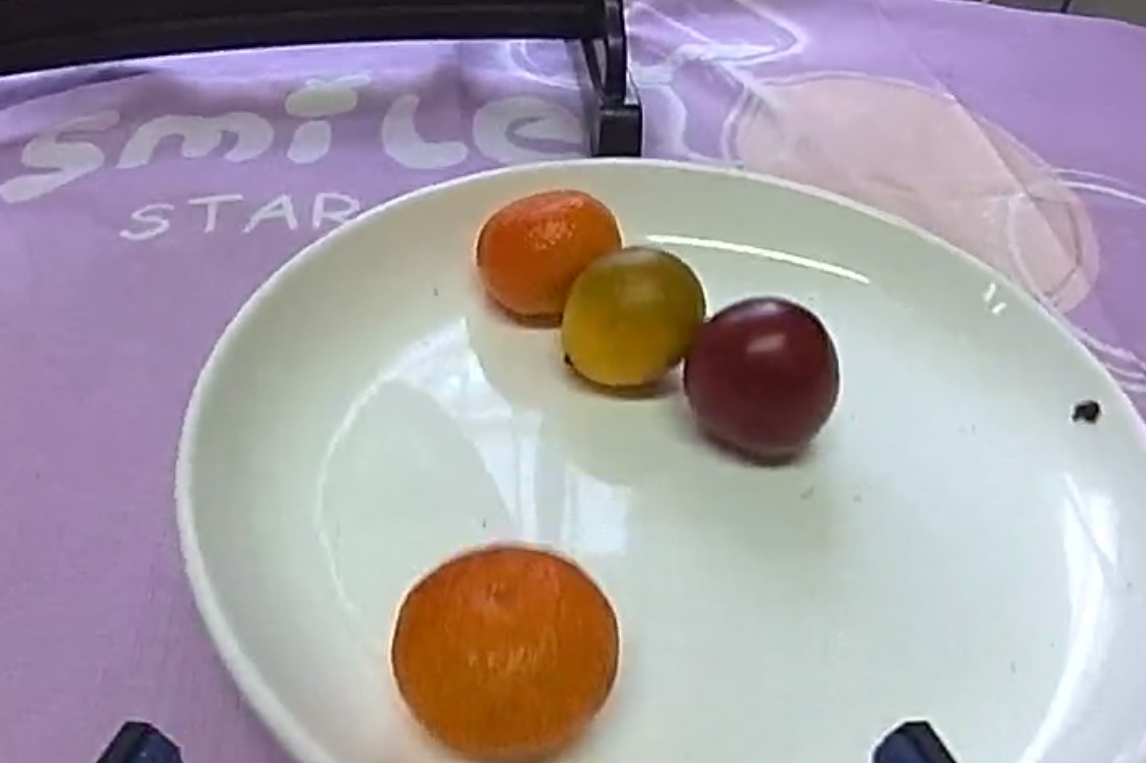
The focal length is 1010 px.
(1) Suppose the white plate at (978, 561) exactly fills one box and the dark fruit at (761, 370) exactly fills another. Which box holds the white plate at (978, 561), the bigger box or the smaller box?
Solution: The bigger box
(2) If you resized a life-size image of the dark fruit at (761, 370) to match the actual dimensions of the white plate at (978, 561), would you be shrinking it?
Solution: No
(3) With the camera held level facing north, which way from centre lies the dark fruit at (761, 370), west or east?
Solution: East
